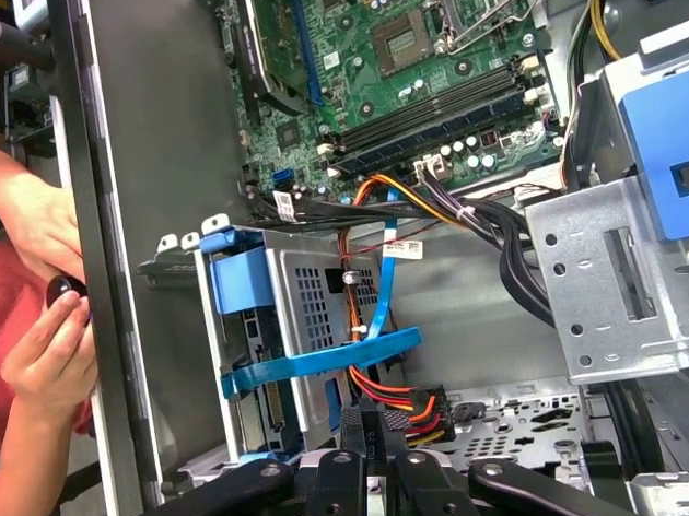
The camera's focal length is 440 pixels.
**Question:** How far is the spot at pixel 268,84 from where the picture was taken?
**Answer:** The z-distance from the camera to the spot at pixel 268,84 is 29.8 centimeters.

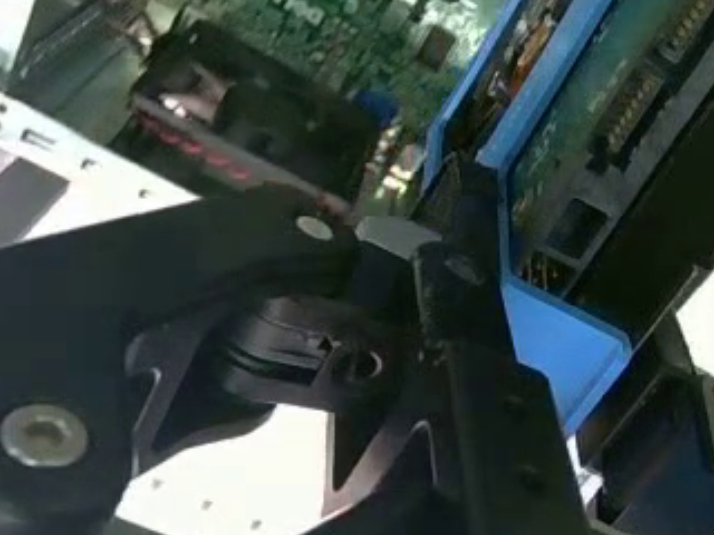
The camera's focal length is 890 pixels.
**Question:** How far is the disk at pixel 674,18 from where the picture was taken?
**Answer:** The z-distance from the camera to the disk at pixel 674,18 is 11.5 centimeters.

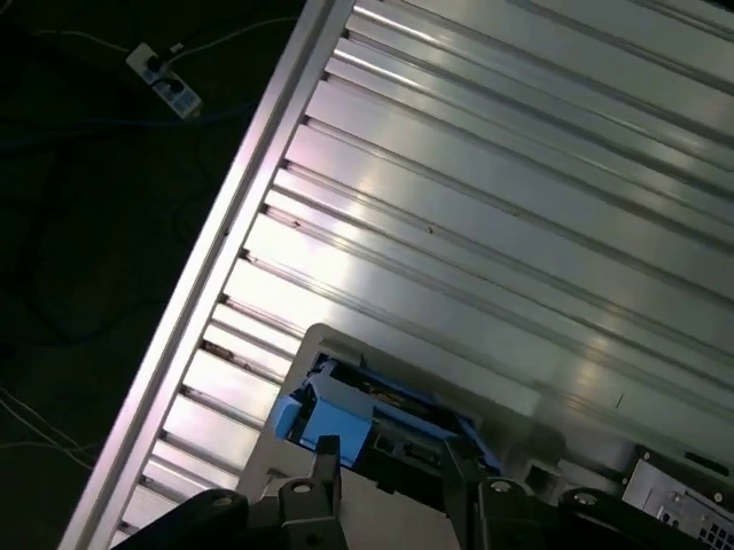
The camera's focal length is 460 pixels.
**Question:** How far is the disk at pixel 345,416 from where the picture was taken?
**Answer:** The z-distance from the camera to the disk at pixel 345,416 is 20.1 centimeters.

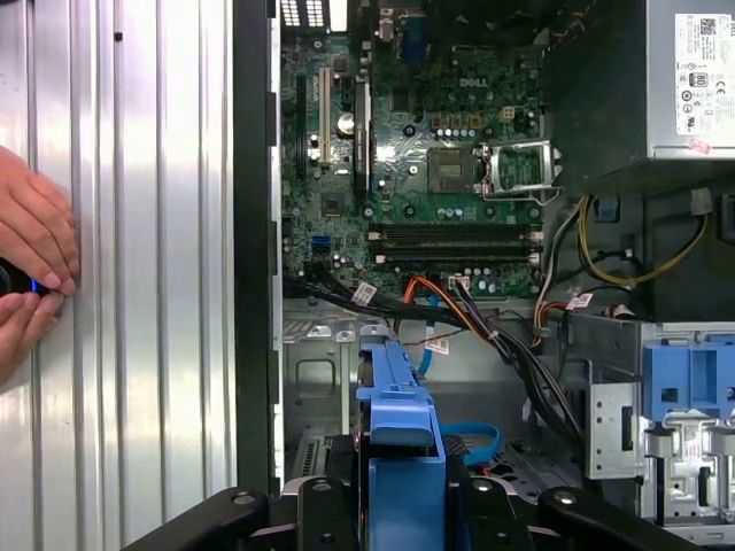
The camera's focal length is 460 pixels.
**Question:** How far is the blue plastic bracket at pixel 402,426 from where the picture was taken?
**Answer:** The z-distance from the camera to the blue plastic bracket at pixel 402,426 is 12.7 centimeters.

